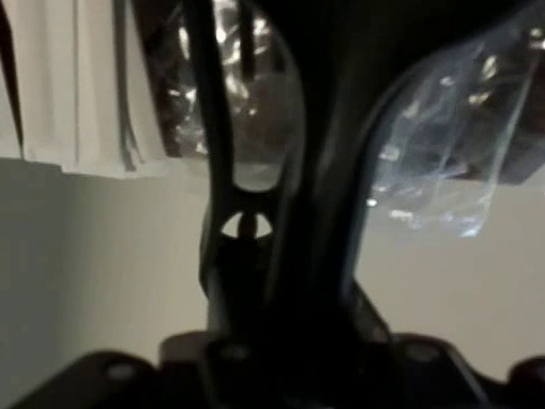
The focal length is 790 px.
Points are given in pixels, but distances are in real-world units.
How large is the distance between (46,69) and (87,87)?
12 mm

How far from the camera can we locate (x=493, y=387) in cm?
12.9

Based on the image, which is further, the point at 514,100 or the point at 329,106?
the point at 514,100

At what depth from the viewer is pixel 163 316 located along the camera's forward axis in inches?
33.87

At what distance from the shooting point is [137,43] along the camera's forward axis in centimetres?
19.5

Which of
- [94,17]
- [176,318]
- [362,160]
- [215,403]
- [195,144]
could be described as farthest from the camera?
[176,318]

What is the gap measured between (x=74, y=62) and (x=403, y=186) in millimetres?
94

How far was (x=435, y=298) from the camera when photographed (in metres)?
0.811

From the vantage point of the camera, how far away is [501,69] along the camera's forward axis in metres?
0.194

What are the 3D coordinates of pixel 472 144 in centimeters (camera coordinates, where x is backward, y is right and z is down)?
(-21.0, 4.9, -1.5)

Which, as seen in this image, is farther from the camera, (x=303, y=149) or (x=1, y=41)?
(x=1, y=41)

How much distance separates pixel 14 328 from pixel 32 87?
2.474ft

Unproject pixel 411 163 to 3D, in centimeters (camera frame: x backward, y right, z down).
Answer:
(-21.6, 3.5, -1.1)

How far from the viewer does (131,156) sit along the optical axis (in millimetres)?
227

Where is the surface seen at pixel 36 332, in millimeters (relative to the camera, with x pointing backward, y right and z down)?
(-887, -275, 150)

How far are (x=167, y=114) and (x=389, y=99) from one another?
0.328 ft

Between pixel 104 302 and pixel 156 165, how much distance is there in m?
0.672

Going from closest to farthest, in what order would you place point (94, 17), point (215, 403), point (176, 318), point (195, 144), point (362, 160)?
point (215, 403)
point (362, 160)
point (94, 17)
point (195, 144)
point (176, 318)

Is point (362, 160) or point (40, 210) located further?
point (40, 210)

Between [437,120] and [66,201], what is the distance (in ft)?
2.341

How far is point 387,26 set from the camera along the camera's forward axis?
123mm

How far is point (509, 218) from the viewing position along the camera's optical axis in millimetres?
797

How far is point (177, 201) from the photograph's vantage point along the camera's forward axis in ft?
2.770
